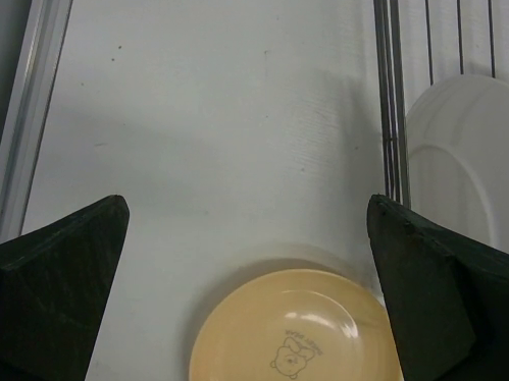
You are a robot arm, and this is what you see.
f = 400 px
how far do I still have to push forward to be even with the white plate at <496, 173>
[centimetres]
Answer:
About 5.7 centimetres along the axis.
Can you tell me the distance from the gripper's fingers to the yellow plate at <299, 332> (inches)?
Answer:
Around 11.1 inches, I'd say.
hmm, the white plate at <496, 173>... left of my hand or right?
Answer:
Confirmed: right.
